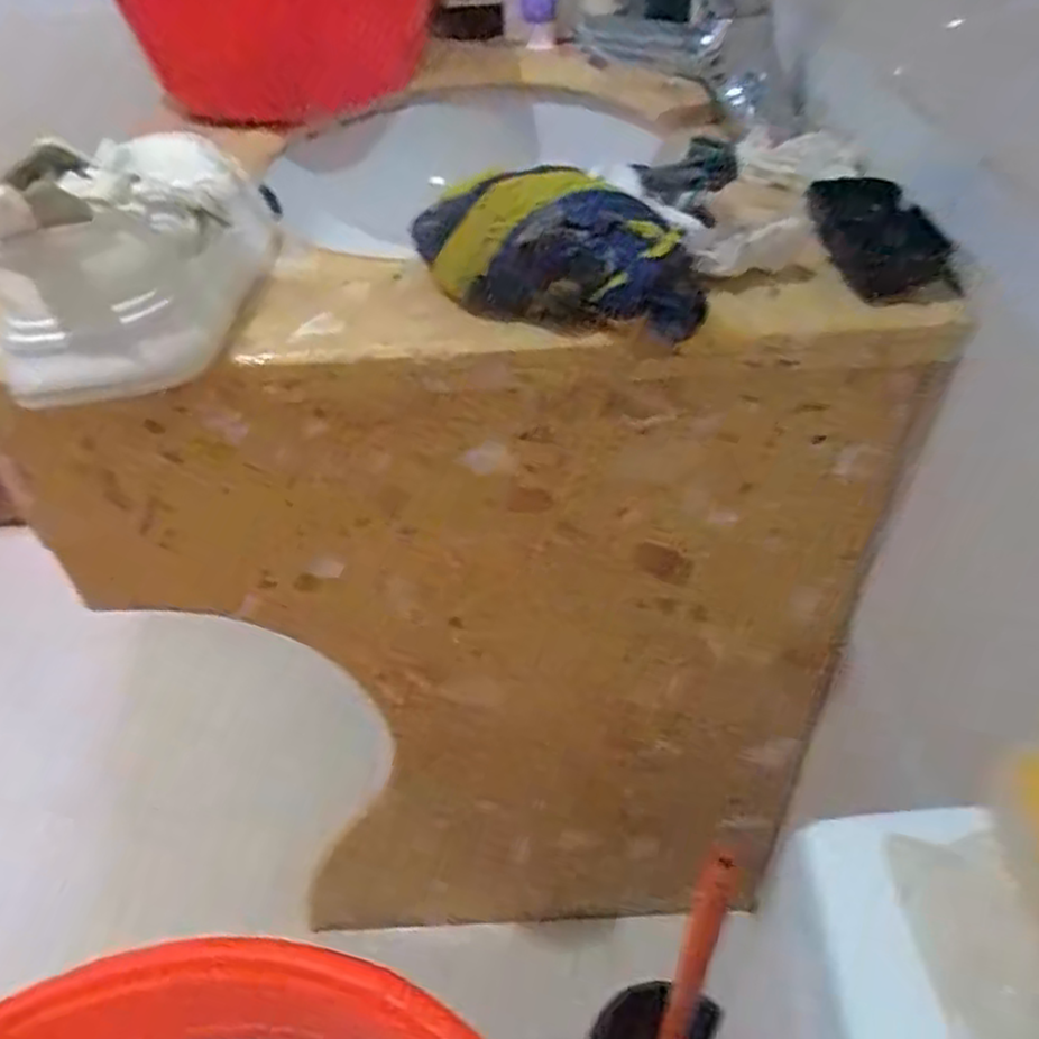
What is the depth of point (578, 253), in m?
0.399
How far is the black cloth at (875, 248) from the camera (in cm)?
47.2
